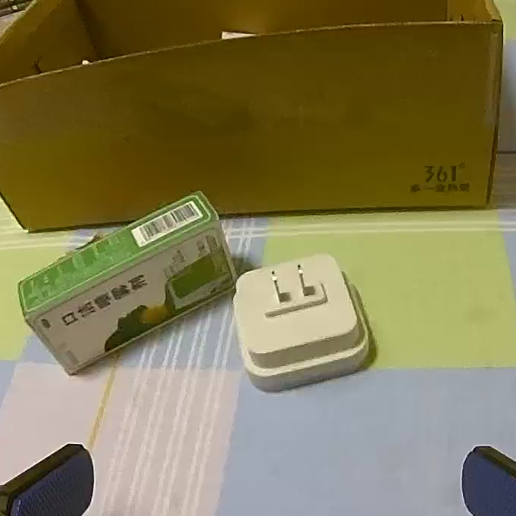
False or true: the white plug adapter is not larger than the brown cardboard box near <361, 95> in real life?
True
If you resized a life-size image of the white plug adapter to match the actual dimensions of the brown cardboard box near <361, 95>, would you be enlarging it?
Yes
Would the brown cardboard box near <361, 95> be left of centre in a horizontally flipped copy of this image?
Yes
